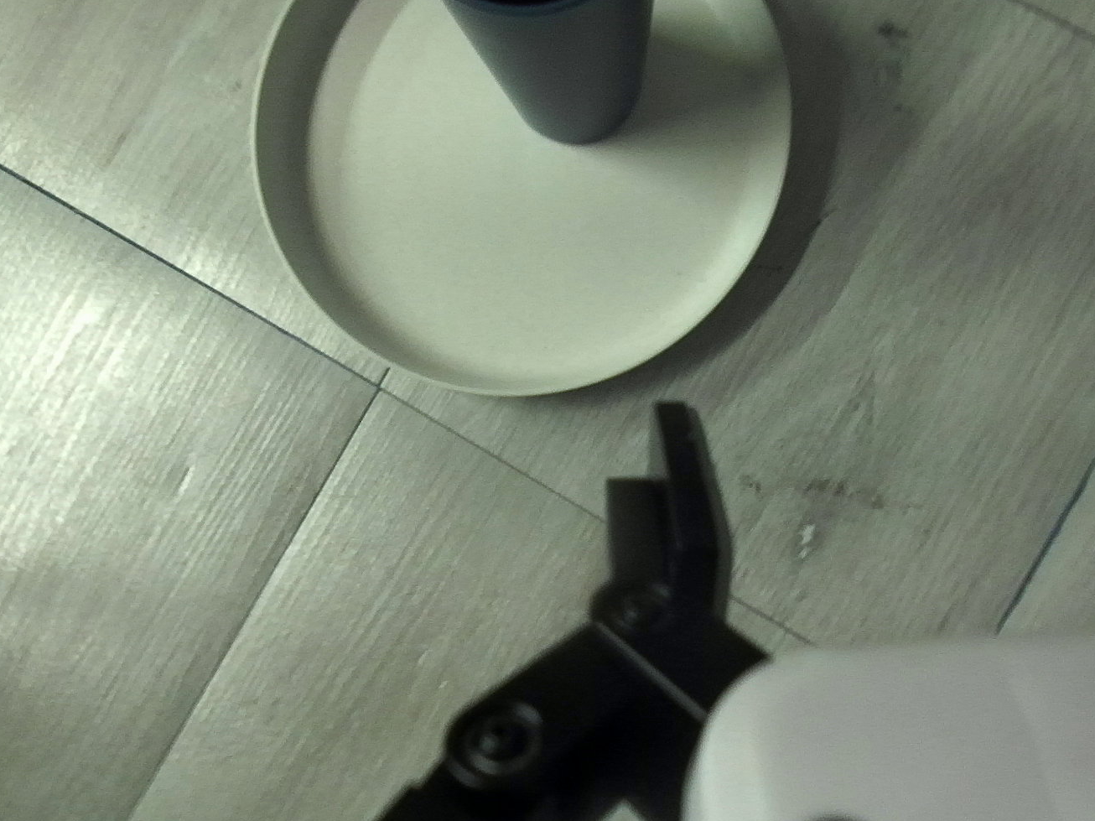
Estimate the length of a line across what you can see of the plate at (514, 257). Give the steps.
True size ~ 24.2 cm
Edges: (260, 189), (780, 189)
Apparent size = 780 - 260 = 520 px
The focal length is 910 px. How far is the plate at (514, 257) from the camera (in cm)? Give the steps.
Depth = focal length * true size / apparent size = 910 * 24.2 / 520 = 42.4 cm
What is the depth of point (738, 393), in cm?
42.3
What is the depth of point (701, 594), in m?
0.113
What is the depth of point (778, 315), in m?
0.424
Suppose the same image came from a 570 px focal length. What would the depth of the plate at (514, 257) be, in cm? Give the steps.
Depth = focal length * true size / apparent size = 570 * 24.2 / 520 = 26.5 cm
